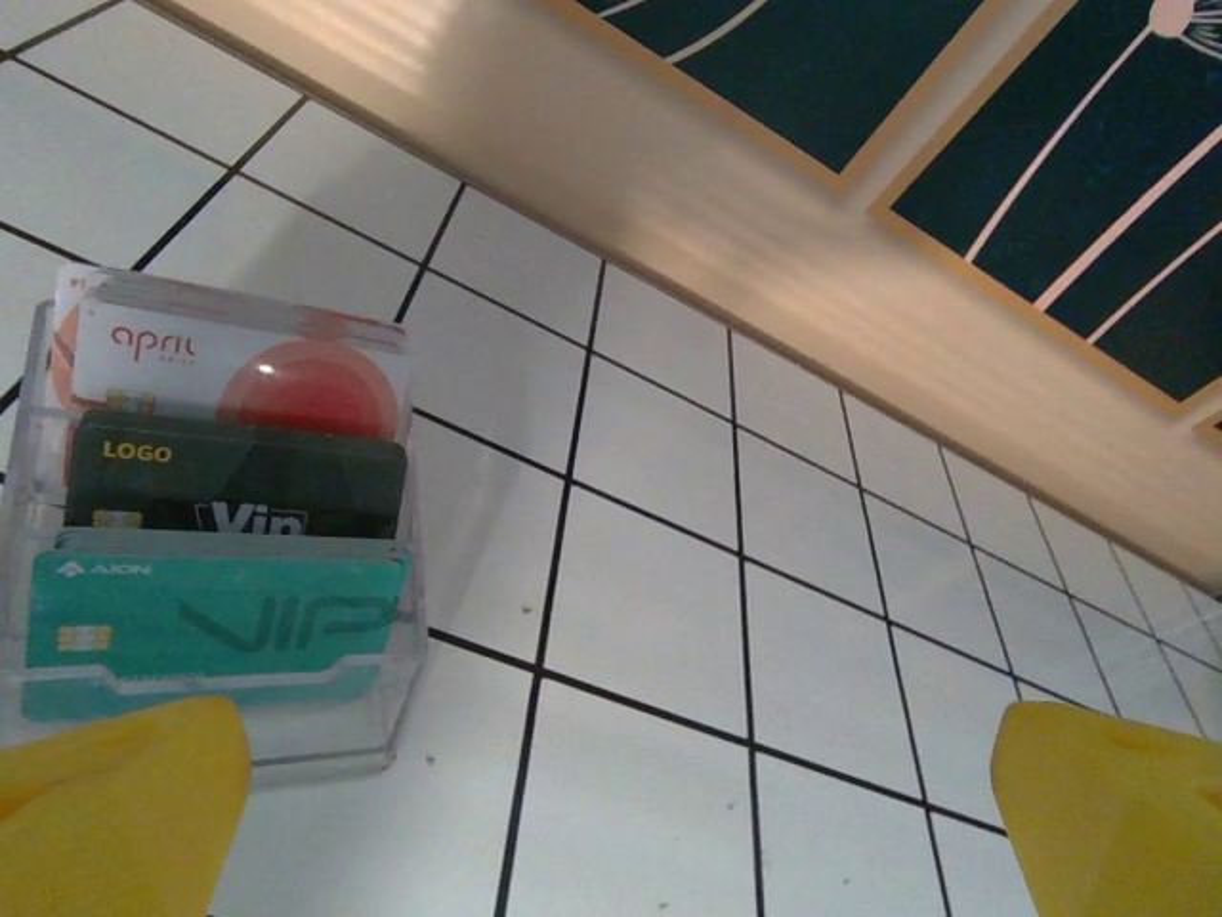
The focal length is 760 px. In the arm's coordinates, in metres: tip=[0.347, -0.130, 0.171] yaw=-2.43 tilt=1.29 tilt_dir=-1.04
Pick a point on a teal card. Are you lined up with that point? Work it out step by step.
Teal card: at (125, 625)
Spot straight below the gripper: below the image
Gap right in the image ≈ -0.067 m
Gap up in the image ≈ 0.058 m
Image right, in the arm's axes = (cos(yaw), sin(yaw)) = (cos(-2.43), sin(-2.43)) = (-0.757, -0.653)
Image up, in the arm's axes = (-sin(yaw), cos(yaw)) = (0.653, -0.757)
Move = gap right × image right + gap up × image up = -0.067 × (-0.757, -0.653) + 0.058 × (0.653, -0.757) = (0.089, 0.000) m
Goal = tip + move = (0.347, -0.130) + (0.089, 0.000) = (0.436, -0.130) m
Length of the move = √(0.089² + 0.000²) = 0.089 m
Lined up (within 0.02 m)? 0.089 ≥ 0.02, so no
